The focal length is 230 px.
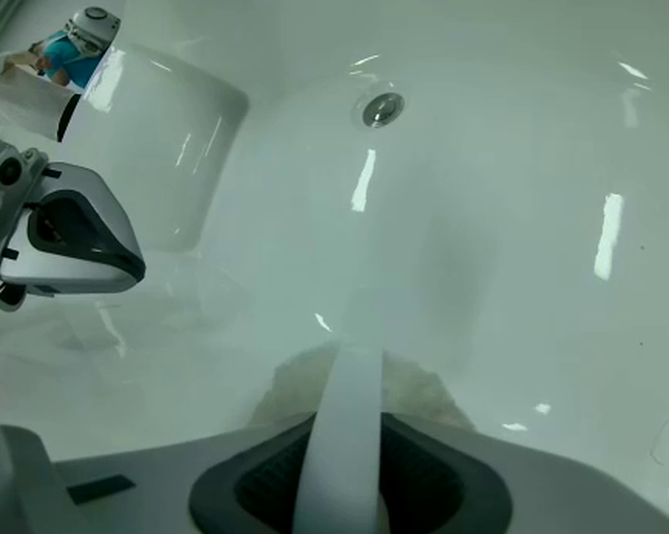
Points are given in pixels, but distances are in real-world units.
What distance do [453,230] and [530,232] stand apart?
0.241 ft

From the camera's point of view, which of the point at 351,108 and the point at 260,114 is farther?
the point at 260,114

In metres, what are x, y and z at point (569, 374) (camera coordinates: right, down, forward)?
(0.195, 0.084, 0.126)

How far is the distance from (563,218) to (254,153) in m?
0.55

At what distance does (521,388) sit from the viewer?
0.15m

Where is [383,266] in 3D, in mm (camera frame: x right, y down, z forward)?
(55, -1, 256)

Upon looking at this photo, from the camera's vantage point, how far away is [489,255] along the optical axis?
0.627 ft

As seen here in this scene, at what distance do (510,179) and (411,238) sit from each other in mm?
118

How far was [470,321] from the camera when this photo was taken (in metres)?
0.19

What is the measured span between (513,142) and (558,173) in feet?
0.18

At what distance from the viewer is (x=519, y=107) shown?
190mm

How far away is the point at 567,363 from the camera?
12.9 centimetres

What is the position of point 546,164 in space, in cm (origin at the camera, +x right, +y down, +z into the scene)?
(20.0, -10.8, 16.9)

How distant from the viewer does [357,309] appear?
0.27 metres

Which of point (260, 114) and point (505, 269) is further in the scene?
point (260, 114)

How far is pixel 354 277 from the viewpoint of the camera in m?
0.28

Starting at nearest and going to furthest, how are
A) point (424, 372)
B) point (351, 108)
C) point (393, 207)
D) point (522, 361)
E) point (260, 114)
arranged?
point (522, 361) < point (424, 372) < point (393, 207) < point (351, 108) < point (260, 114)

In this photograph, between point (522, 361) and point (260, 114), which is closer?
point (522, 361)

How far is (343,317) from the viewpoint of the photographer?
0.909 feet

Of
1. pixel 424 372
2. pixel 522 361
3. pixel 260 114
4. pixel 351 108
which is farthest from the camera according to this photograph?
pixel 260 114

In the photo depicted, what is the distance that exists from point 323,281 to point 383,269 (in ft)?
0.28

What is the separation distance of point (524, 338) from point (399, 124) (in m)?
0.29

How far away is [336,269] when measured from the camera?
29.7cm
